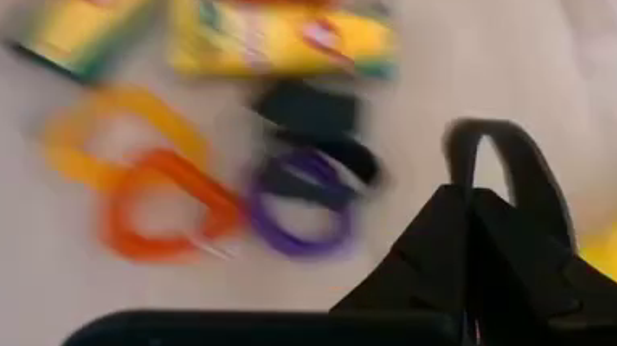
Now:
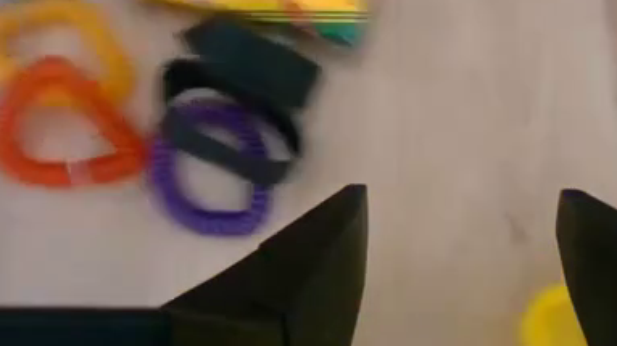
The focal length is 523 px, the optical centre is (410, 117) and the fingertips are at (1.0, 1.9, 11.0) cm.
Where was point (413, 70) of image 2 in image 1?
[434, 83]
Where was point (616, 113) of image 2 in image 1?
[582, 82]
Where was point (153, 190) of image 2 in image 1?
[261, 238]
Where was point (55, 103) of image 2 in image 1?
[156, 187]
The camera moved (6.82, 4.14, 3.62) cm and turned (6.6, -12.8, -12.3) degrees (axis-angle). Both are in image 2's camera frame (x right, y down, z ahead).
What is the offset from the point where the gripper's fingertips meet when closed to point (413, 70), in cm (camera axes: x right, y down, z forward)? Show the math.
Match in image 1: (434, 83)
Lens distortion: small
With the camera's turn undone = (434, 83) rotated by (-6.6, 12.8, 12.3) degrees = (554, 162)
Shift in x = 554 - 413 = 141 px
Pixels from centre = 554 - 410 = 144 px
Depth = (focal length * move right - pixels from centre * move ahead) / shift = (523 * 6.82 - 144 * 3.62) / 141 = (3566.86 - 521.28) / 141 = 3045.58 / 141 = 21.6 cm
Right of the camera = (x - centre x) * depth / focal length = (413 - 410) * 21.6 / 523 = 0.1 cm
Down from the camera = (y - centre y) * depth / focal length = (70 - 117) * 21.6 / 523 = -1.9 cm
Offset = (right, down, depth) - fingertips = (0.1, -1.9, 21.6) - (1.0, 1.9, 11.0) = (-0.9, -3.8, 10.6) cm
Between the fingers? no
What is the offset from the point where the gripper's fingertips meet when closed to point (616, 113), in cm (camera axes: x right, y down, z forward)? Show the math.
Match in image 1: (582, 82)
Lens distortion: small
With the camera's turn undone = (582, 82) rotated by (-6.6, 12.8, 12.3) degrees = (722, 197)
Shift in x = 722 - 616 = 106 px
Pixels from centre = 722 - 410 = 312 px
Depth = (focal length * move right - pixels from centre * move ahead) / shift = (523 * 6.82 - 312 * 3.62) / 106 = (3566.86 - 1129.44) / 106 = 2437.42 / 106 = 23.0 cm
Right of the camera = (x - centre x) * depth / focal length = (616 - 410) * 23.0 / 523 = 9.1 cm
Down from the camera = (y - centre y) * depth / focal length = (113 - 117) * 23.0 / 523 = -0.2 cm
Offset = (right, down, depth) - fingertips = (9.1, -0.2, 23.0) - (1.0, 1.9, 11.0) = (8.1, -2.1, 12.0) cm
Between the fingers? no
